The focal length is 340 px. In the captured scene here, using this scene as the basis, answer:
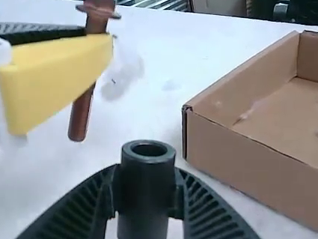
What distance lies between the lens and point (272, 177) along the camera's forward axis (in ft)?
0.56

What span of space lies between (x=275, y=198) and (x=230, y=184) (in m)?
0.03

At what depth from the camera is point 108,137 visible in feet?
0.83

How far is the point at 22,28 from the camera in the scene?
15.1 cm

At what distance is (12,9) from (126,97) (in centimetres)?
42.2

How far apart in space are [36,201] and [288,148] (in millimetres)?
163

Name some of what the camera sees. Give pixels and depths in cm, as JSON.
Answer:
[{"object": "black sleeve", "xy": [147, 169], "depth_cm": 11.3}]

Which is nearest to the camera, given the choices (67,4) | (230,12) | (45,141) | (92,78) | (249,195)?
(92,78)

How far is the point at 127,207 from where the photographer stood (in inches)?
4.74

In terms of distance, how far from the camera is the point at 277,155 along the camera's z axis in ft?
0.53

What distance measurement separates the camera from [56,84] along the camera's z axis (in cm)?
11.7

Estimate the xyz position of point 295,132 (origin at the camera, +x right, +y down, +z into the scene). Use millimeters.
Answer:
(94, 9, 234)

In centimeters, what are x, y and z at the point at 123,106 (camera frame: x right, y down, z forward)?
(-3.1, -1.1, 29.0)

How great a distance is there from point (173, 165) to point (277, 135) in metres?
0.14

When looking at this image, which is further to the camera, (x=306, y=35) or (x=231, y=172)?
(x=306, y=35)

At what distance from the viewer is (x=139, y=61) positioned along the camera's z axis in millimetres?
349

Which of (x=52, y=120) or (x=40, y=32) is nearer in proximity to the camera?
(x=40, y=32)

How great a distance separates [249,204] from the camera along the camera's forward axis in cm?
18.8
